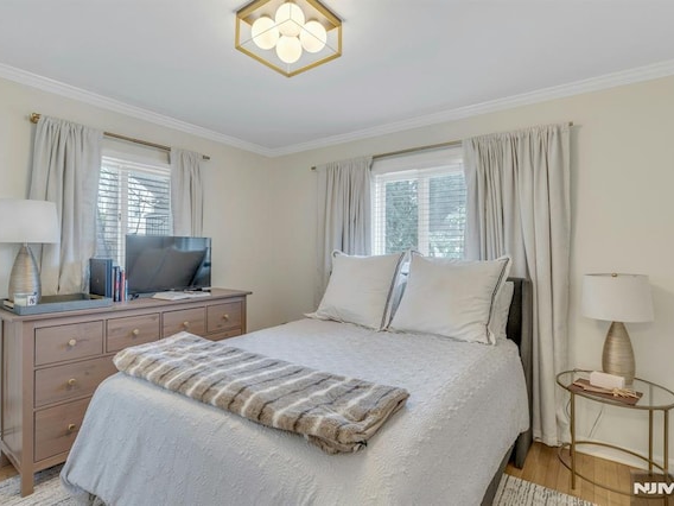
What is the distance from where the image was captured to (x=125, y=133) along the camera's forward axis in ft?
9.26

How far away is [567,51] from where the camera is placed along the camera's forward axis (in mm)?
2099

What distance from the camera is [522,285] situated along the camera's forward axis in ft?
8.11

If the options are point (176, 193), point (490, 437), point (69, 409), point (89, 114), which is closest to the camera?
point (490, 437)

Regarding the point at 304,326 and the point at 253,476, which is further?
the point at 304,326

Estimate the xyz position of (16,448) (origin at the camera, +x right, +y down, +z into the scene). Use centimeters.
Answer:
(-179, 109, 198)

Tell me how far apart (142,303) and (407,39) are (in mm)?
2297

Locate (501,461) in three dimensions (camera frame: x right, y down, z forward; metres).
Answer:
(0.76, 0.96, 1.72)

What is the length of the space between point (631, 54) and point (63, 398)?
3.78 meters

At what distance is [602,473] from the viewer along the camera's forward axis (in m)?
2.23

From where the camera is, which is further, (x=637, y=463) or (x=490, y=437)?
(x=637, y=463)

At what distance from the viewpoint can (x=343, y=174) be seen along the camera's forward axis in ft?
11.5

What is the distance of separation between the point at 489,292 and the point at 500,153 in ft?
3.59

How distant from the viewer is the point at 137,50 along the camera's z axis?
2.03 meters

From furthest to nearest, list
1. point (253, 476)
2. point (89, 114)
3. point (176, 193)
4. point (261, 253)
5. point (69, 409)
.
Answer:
point (261, 253) → point (176, 193) → point (89, 114) → point (69, 409) → point (253, 476)

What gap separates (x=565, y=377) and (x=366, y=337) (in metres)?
1.33

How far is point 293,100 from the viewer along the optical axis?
2.74 meters

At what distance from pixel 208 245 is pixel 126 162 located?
35.7 inches

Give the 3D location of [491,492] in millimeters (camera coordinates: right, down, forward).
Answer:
(698, 1082, 1677)

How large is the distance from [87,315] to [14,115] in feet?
4.52

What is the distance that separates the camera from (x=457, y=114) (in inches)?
117

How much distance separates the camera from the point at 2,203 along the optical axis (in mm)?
1979

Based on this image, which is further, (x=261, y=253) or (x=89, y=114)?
(x=261, y=253)
